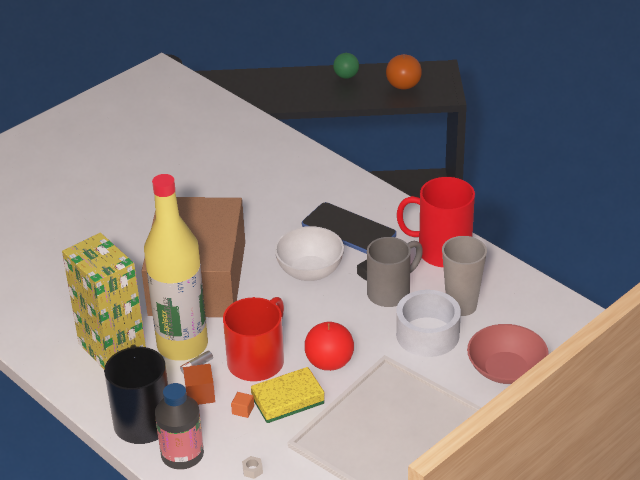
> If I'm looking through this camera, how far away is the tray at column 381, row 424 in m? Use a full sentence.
The tray at column 381, row 424 is at a depth of 1.99 m.
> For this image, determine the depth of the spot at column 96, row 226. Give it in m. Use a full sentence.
From where the picture was taken, the spot at column 96, row 226 is about 2.35 m away.
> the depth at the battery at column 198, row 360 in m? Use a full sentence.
The battery at column 198, row 360 lies at roughly 2.08 m from the camera.
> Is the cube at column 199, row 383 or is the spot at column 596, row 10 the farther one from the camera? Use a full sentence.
Comparing the spot at column 596, row 10 and the cube at column 199, row 383, the more distant object is the spot at column 596, row 10.
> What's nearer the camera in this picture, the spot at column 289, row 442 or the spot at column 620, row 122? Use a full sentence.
Measured from the camera, the closer of the spot at column 289, row 442 and the spot at column 620, row 122 is the spot at column 289, row 442.
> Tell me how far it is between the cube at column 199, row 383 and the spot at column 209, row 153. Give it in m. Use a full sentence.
The direct distance between the cube at column 199, row 383 and the spot at column 209, row 153 works out to 0.60 m.
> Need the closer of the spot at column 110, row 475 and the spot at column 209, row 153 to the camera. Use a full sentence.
From the camera's viewpoint, the closer of the spot at column 110, row 475 and the spot at column 209, row 153 is the spot at column 209, row 153.
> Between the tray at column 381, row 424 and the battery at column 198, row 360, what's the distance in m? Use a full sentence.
Taking depth into account, the tray at column 381, row 424 and the battery at column 198, row 360 are 0.29 m apart.
